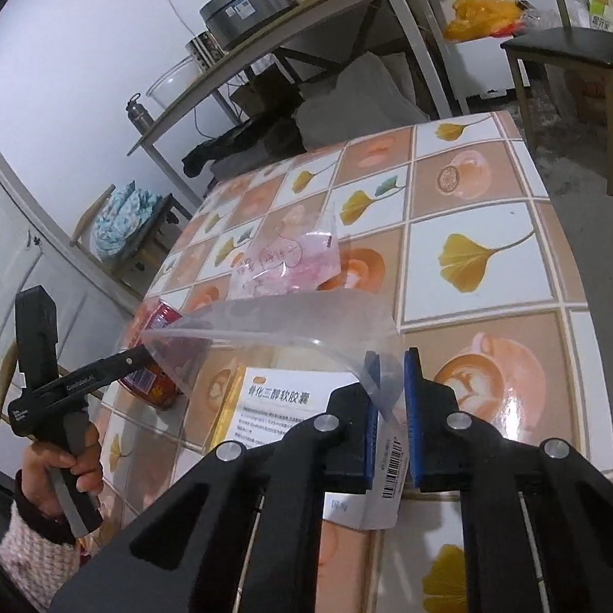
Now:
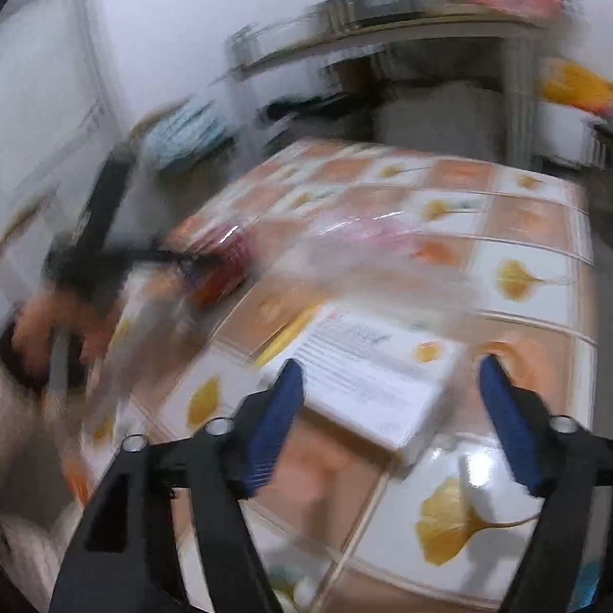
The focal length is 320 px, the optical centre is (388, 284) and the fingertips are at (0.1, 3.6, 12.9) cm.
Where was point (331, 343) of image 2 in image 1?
[261, 414]
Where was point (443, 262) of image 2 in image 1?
[371, 272]
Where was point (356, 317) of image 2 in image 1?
[280, 378]
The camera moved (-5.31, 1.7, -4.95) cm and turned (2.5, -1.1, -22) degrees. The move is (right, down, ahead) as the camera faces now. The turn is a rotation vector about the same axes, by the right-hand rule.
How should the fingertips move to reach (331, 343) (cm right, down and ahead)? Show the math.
Match in image 1: (261, 414)
Lens distortion: too large to triangulate
Depth: about 19.3 cm
Right of the camera: about -3.6 cm
Down from the camera: about 3.7 cm
From the fingertips = (right, down, depth) - fingertips = (-3.6, 3.7, 19.3) - (0.1, 3.6, 12.9) = (-3.7, 0.1, 6.4) cm
Would the fingertips close on that exact spot? no
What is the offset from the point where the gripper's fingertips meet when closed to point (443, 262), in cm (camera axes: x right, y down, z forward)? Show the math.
Match in image 1: (371, 272)
Lens distortion: small
With the camera's turn undone = (371, 272) rotated by (-2.5, 1.1, 22) degrees = (380, 281)
Shift in x = 380 - 443 = -63 px
Pixels from centre = 380 - 388 = -8 px
Depth = (focal length * move right - pixels from centre * move ahead) / shift = (320 * (-5.31) - (-8) * (-4.95)) / (-63) = (-1699.2 - 39.6) / (-63) = -1738.8 / (-63) = 27.6 cm
Right of the camera = (x - centre x) * depth / focal length = (443 - 388) * 27.6 / 320 = 4.7 cm
Down from the camera = (y - centre y) * depth / focal length = (262 - 284) * 27.6 / 320 = -1.9 cm
From the fingertips = (right, down, depth) - fingertips = (4.7, -1.9, 27.6) - (0.1, 3.6, 12.9) = (4.6, -5.5, 14.7) cm
Would the fingertips close on that exact spot? no
